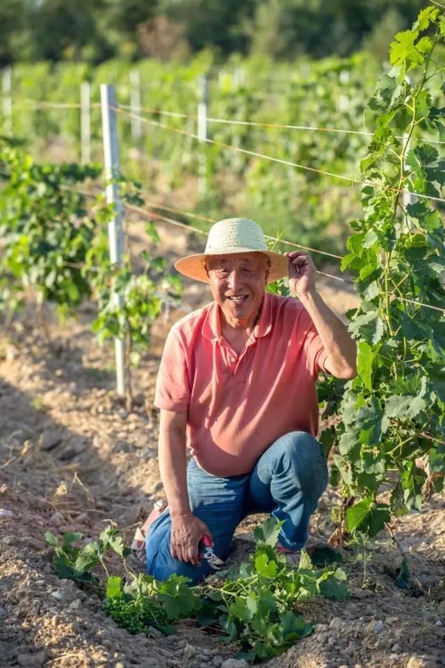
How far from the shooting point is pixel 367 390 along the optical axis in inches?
233

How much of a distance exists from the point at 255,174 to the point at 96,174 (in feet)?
24.7

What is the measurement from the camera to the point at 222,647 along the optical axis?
5595 mm

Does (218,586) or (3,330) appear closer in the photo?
(218,586)

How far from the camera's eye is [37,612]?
5.38m

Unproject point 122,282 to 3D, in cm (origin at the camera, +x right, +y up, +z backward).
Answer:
(-54, 28, -958)

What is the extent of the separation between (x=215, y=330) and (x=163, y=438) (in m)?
0.43

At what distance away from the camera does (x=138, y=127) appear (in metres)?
30.1

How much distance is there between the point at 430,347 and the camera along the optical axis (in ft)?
18.3

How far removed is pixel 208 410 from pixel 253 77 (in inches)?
928

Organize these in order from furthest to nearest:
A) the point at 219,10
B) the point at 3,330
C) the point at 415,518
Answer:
the point at 219,10
the point at 3,330
the point at 415,518

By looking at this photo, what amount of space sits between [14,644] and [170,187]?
1773 centimetres

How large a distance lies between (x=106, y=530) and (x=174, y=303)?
3467mm

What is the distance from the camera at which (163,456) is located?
6.31 metres

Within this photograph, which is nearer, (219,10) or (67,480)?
(67,480)

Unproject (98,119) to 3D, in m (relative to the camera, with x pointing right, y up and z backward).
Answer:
(-1.92, 3.33, -27.57)

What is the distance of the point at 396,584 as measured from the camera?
247 inches

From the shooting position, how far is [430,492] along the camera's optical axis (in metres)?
6.21

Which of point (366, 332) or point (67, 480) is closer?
point (366, 332)

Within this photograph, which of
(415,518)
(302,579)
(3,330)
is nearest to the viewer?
(302,579)

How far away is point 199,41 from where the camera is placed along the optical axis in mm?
70731

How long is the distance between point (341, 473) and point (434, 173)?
1214mm

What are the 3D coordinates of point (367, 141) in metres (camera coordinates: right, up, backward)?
(1.29, 1.71, -15.82)
